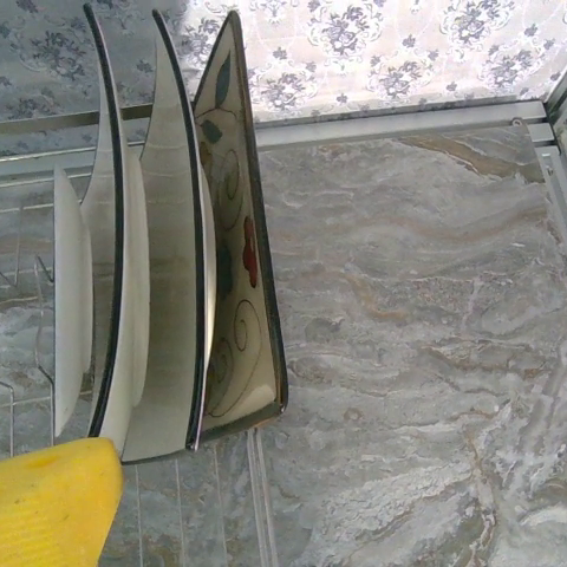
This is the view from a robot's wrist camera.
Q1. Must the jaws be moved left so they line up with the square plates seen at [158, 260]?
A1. Yes

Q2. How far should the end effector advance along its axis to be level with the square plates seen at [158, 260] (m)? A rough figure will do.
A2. 0.14

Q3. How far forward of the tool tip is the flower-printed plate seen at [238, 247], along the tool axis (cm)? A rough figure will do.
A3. 17

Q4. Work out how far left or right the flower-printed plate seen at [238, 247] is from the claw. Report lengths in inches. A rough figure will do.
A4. left: 2

